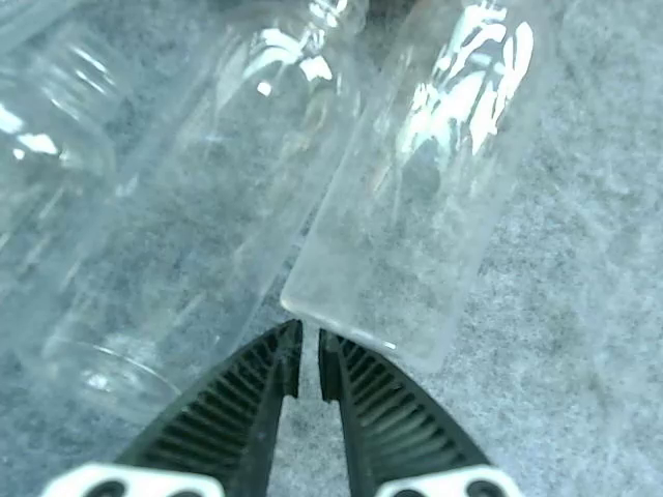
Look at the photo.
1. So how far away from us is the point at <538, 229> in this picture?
Roughly 14.5 cm.
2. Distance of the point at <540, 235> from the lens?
The camera is 14.5 cm from the point at <540, 235>.
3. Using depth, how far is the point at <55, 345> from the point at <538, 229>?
I'd say 13.9 cm.
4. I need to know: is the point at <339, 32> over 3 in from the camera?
yes
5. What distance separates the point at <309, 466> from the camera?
About 12.8 cm.
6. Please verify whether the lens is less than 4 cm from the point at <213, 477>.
no
